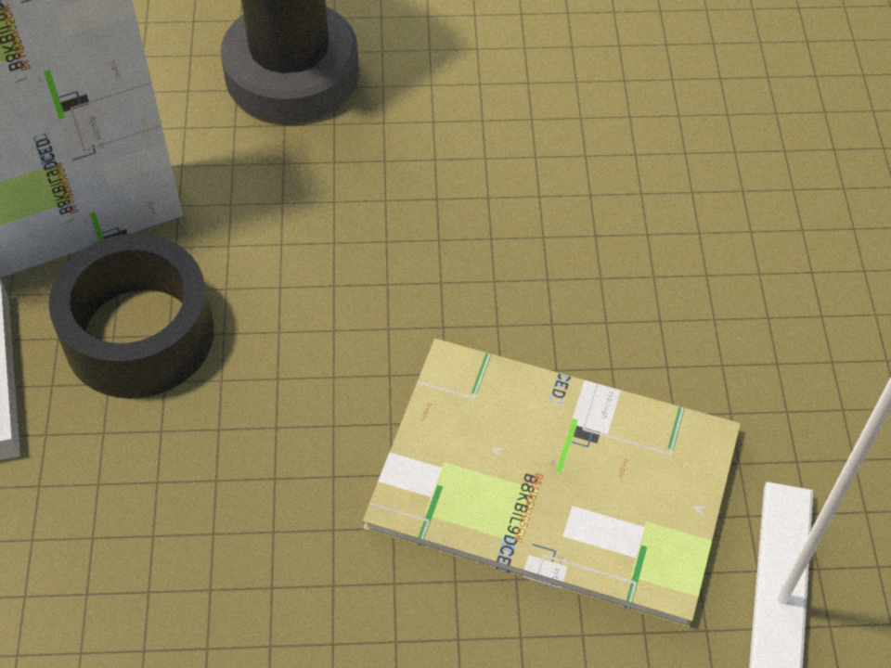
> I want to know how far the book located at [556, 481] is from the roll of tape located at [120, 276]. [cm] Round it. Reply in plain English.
It's about 34 centimeters.
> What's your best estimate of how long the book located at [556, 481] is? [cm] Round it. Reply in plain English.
Looks like 21 centimeters.
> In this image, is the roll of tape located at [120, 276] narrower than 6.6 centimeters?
no
